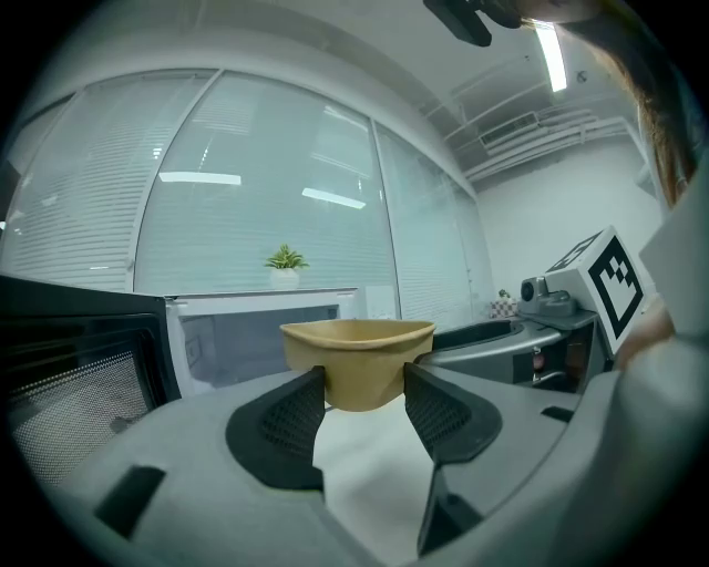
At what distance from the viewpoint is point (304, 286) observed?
598 mm

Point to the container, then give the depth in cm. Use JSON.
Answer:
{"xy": [358, 360], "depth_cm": 8.4}

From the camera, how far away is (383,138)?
1022 mm

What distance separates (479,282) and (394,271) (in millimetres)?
1451

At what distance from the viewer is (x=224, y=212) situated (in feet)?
1.488

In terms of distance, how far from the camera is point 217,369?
35.5 cm

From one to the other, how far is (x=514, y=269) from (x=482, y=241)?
649mm

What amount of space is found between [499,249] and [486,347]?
2.922m

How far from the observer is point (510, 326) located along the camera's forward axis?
123 mm

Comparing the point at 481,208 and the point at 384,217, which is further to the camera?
the point at 481,208

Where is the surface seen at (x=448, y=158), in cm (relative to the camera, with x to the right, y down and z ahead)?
(119.6, -168.7, 178.8)

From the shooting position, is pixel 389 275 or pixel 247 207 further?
pixel 389 275

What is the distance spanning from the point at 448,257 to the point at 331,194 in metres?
1.039

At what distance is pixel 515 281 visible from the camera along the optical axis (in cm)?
191.0

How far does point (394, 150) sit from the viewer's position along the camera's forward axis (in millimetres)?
1080

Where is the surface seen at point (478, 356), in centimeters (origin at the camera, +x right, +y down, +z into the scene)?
(6.9, 4.2, 8.1)

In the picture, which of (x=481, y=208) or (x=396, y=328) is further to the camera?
(x=481, y=208)

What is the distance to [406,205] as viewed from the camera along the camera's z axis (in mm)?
1018
